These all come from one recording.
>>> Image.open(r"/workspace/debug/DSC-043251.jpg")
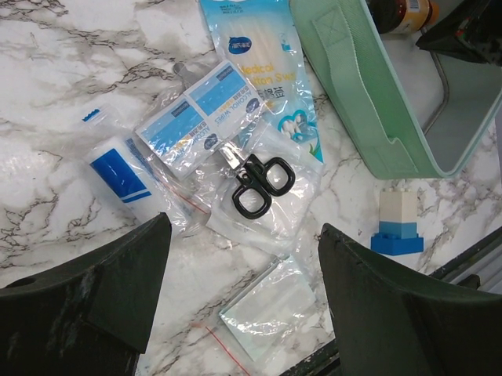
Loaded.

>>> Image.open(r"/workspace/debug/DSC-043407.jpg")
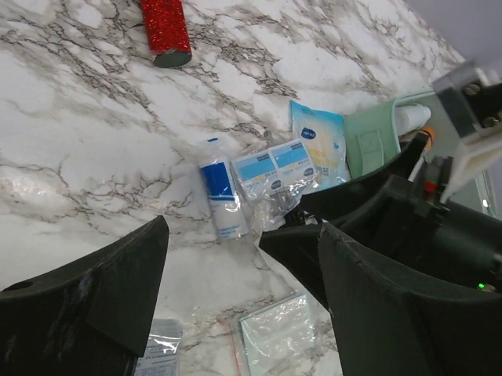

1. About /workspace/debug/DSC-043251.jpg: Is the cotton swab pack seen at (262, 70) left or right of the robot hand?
right
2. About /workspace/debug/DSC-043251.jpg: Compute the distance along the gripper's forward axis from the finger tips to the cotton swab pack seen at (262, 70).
18.5 centimetres
